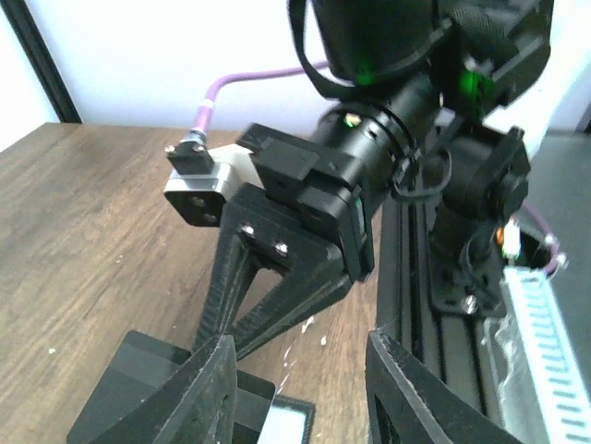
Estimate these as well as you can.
**Compute the depth of the point at column 174, row 283 in camera coordinates. [centimeters] Leave out the unit.**
40.8

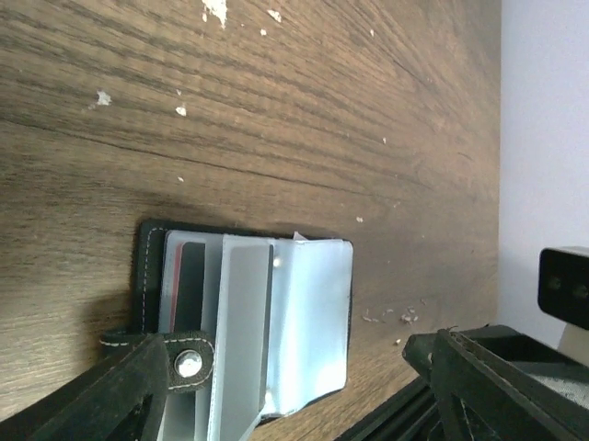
**Compute the depth of the point at column 242, row 378 in camera coordinates. [centimeters] Leave out the unit.**
15.6

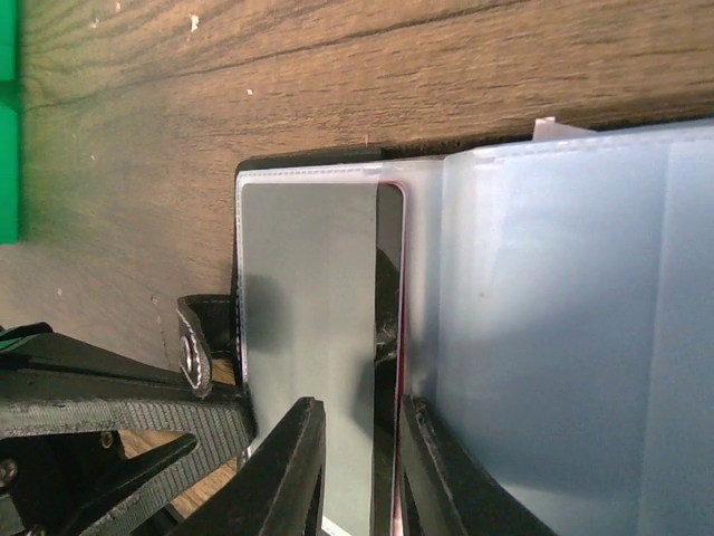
**Compute the depth of the point at column 443, row 201 in camera coordinates. [centimeters] Leave out the unit.**
8.6

